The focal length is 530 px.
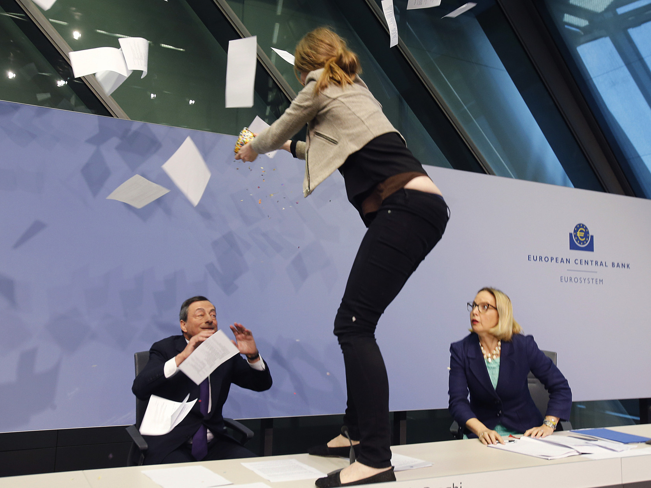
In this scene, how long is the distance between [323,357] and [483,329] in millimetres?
999

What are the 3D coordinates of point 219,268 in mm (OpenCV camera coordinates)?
(-572, 133, 2863)

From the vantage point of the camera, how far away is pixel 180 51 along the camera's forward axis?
11.8ft

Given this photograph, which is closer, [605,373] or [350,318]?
[350,318]

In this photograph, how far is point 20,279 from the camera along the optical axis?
8.00ft

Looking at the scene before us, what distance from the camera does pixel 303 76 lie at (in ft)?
4.88

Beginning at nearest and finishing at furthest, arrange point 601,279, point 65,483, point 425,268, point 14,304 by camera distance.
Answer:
point 65,483 < point 14,304 < point 425,268 < point 601,279

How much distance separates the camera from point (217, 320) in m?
2.83

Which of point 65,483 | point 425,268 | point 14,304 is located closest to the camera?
point 65,483

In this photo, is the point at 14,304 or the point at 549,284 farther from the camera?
the point at 549,284

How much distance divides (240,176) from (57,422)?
4.98ft

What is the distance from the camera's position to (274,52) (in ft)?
12.7

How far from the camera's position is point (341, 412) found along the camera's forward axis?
3.06 meters

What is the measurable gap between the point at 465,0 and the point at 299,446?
13.5 ft

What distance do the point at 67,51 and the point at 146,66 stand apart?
487mm

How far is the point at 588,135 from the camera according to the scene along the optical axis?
5070 mm

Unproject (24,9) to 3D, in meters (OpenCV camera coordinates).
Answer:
(-1.74, -1.35, 3.07)

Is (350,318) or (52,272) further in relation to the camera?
(52,272)

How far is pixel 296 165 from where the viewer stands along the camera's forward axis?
10.4ft

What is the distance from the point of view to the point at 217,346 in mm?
1980

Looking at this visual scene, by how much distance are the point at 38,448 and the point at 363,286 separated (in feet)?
7.22

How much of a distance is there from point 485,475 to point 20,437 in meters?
2.31

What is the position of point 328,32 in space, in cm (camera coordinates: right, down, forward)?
(1, -56, 140)
